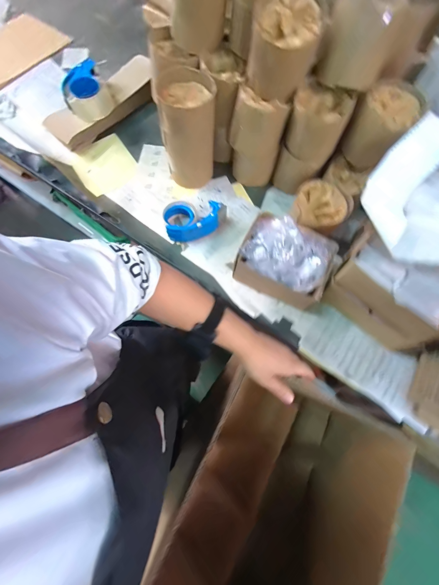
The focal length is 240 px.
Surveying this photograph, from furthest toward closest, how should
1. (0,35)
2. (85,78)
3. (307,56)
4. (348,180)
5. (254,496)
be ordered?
1. (0,35)
2. (85,78)
3. (348,180)
4. (254,496)
5. (307,56)

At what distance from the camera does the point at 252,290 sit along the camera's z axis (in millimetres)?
576

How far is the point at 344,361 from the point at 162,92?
69.4 centimetres

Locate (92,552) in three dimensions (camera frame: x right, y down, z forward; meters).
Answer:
(-0.079, 0.161, 0.150)

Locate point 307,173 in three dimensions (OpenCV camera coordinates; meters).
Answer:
(0.216, -0.291, 0.591)

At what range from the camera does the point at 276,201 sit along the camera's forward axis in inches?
25.99

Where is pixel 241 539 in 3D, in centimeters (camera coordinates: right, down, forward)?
(4.3, 47.8, 46.8)

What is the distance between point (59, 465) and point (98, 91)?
0.874 meters

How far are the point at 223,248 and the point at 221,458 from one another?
0.515 meters

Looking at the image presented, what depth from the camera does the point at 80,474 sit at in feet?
0.487

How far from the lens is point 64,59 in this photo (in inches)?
32.08

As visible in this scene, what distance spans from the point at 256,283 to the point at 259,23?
1.525 feet

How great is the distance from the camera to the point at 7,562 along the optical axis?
0.117 m

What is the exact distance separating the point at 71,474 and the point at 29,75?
3.806 ft

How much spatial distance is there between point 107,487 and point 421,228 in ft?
1.893

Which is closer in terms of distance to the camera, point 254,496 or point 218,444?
point 254,496

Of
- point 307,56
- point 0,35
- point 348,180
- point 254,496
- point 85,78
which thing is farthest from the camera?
point 0,35

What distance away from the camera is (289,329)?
0.550 metres

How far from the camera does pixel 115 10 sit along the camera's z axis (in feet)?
2.831

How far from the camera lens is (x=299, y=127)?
1.656ft

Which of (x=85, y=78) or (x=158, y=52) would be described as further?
(x=85, y=78)

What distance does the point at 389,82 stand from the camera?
20.47 inches
